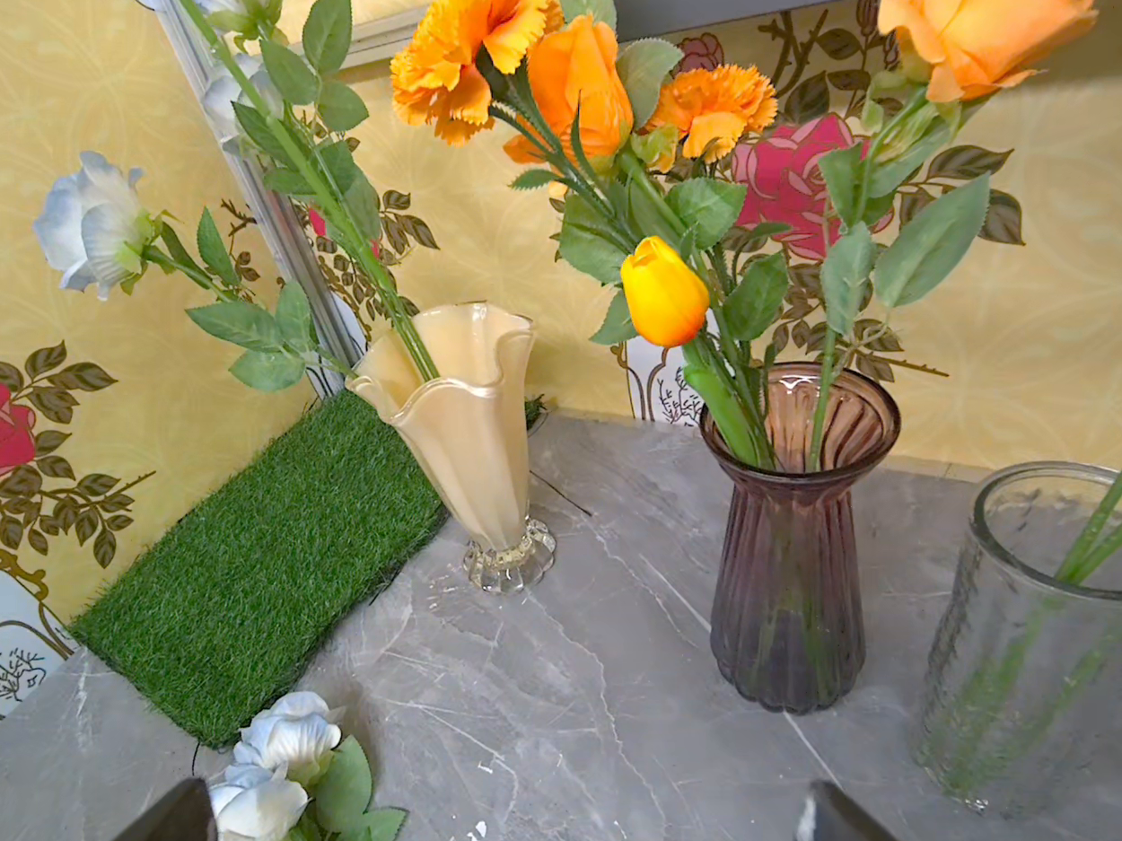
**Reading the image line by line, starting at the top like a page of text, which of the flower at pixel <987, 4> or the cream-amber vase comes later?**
the cream-amber vase

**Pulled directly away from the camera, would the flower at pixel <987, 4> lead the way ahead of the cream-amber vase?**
no

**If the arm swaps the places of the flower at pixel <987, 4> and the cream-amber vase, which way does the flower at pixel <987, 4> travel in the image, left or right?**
left

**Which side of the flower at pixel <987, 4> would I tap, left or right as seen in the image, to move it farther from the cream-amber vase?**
left

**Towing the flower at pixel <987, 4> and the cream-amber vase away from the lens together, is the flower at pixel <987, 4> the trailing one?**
yes

